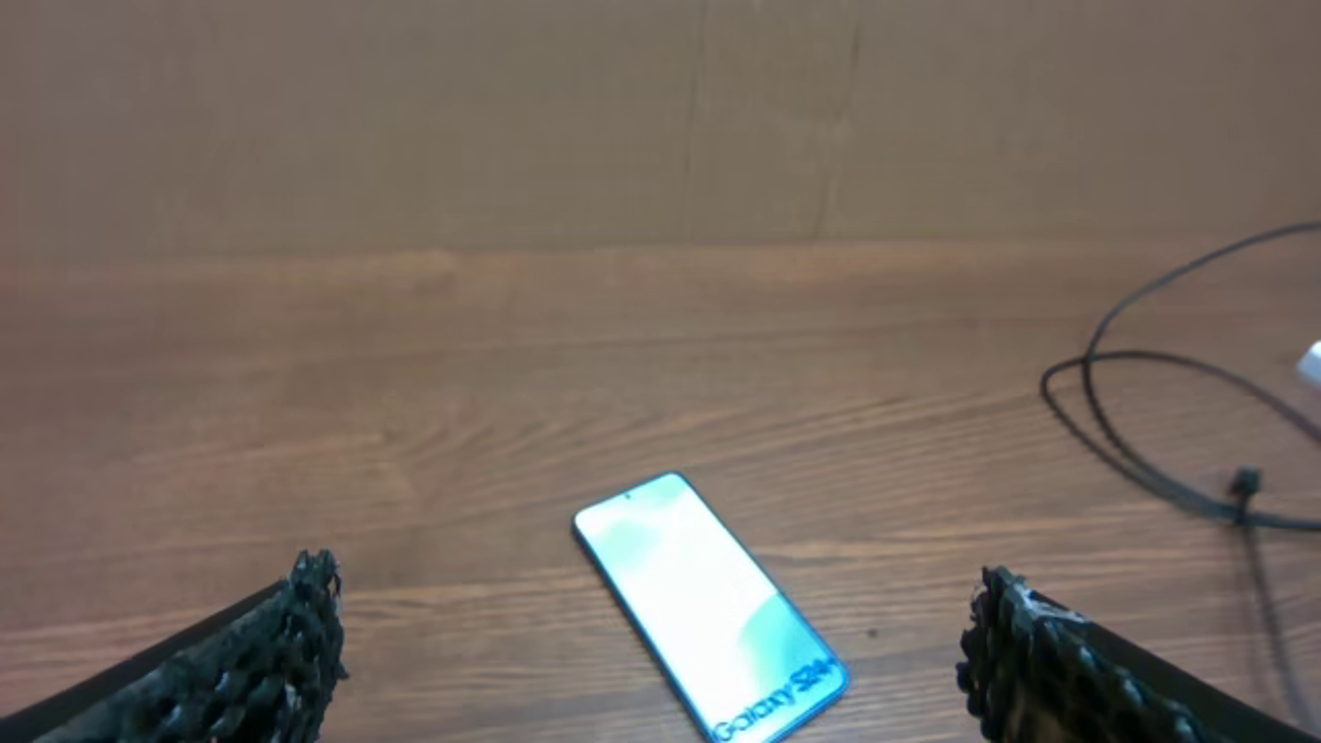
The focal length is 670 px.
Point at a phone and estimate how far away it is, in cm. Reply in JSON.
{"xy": [754, 669], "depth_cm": 32.0}
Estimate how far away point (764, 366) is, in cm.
52.3
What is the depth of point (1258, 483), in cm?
43.2
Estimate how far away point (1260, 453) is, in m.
0.477
